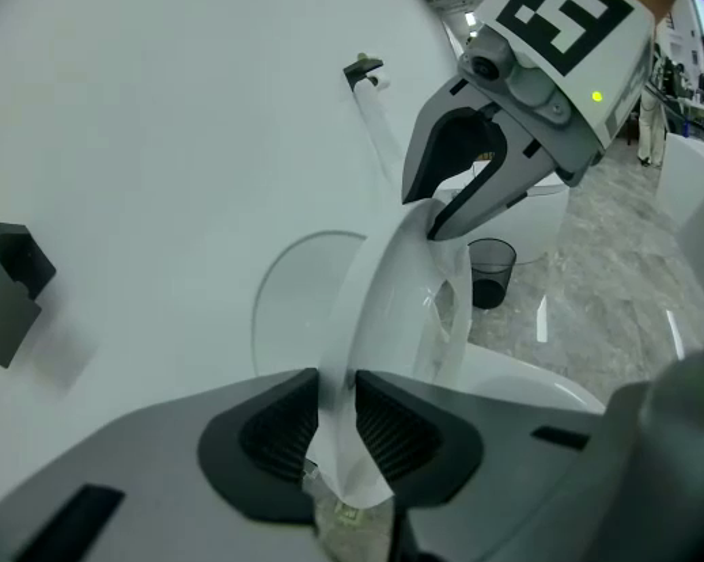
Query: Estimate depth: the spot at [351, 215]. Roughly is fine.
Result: Approximately 672 millimetres.
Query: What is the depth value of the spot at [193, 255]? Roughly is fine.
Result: Its depth is about 324 millimetres.
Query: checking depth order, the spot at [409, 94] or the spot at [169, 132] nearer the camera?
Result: It looks like the spot at [169, 132] is nearer.
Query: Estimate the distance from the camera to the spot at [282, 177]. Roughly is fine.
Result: 449 millimetres from the camera.
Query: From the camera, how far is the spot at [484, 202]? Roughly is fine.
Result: That's 117 millimetres.
